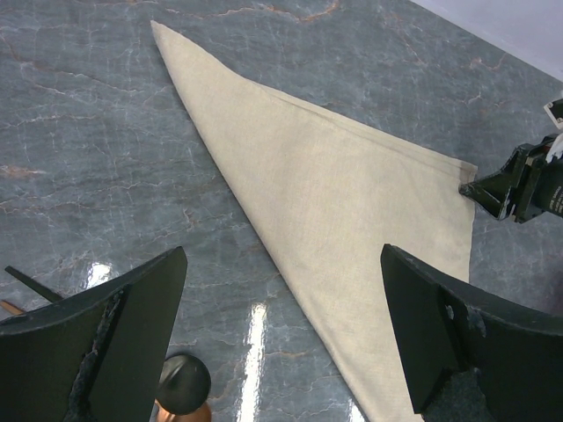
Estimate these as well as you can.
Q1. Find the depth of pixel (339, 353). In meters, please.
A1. about 0.399 m

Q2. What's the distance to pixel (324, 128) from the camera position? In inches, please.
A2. about 16.9 in

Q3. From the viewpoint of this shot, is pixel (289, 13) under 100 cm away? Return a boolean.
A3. true

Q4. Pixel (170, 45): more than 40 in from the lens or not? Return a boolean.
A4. false

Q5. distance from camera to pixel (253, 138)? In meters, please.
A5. about 0.389 m

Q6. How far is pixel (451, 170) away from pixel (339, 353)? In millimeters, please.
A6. about 309 mm

